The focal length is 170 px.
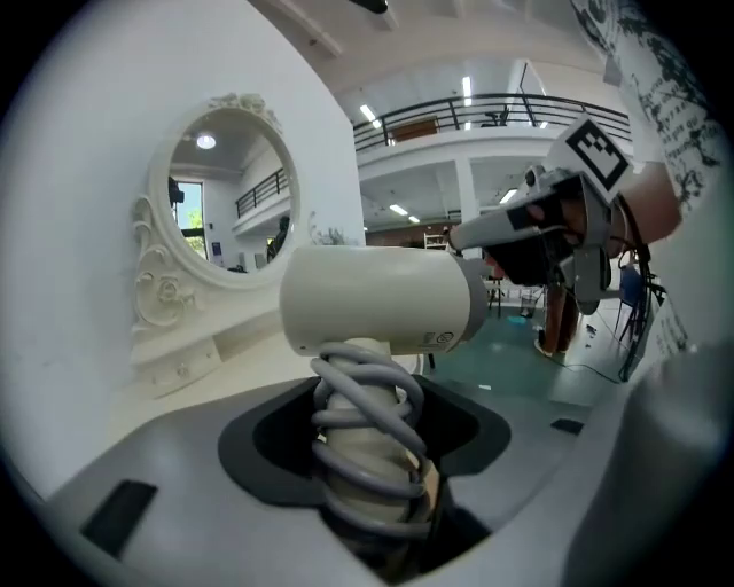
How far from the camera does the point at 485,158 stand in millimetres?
1997

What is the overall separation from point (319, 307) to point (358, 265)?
0.099 feet

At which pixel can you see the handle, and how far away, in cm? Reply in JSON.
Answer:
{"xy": [368, 441], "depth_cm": 5.9}

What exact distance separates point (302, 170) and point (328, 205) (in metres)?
0.21

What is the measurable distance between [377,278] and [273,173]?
2.413 feet

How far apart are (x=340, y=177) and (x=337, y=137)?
0.33 meters

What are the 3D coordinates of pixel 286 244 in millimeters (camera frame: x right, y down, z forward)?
(-305, -186, 616)

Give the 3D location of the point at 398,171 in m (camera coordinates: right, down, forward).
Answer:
(0.567, -2.127, 2.625)

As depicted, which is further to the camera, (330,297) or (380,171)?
(380,171)

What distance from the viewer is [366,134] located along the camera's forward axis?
2.80 meters

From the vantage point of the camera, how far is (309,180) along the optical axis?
661 millimetres

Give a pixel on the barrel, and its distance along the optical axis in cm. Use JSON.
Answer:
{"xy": [377, 302], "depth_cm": 8.8}

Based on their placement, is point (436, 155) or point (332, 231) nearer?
point (332, 231)

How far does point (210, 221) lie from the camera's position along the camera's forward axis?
372mm

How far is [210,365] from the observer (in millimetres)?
283

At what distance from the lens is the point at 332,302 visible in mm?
87

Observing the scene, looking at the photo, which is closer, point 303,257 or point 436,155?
point 303,257

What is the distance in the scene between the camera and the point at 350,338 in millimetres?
90

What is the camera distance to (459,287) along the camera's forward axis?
8.9 cm
